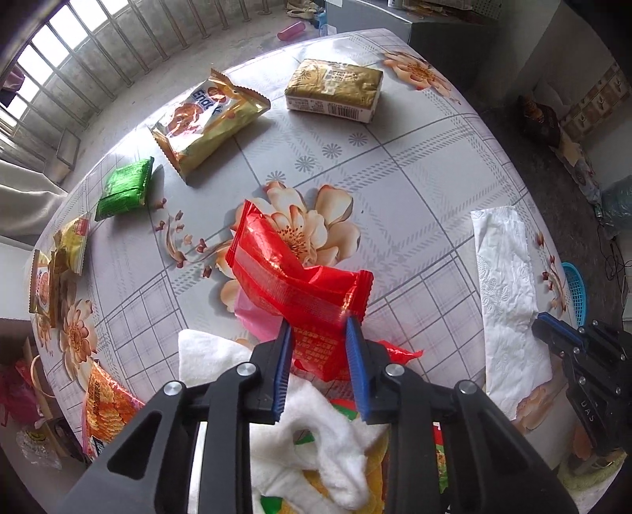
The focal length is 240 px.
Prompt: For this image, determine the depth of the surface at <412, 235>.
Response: The depth is 16.1 cm.

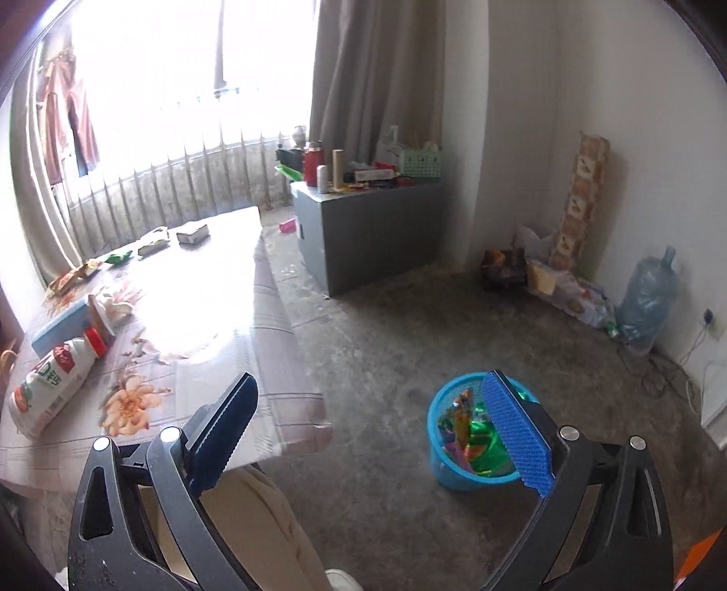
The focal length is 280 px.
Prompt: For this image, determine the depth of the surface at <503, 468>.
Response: The depth is 49.1 cm.

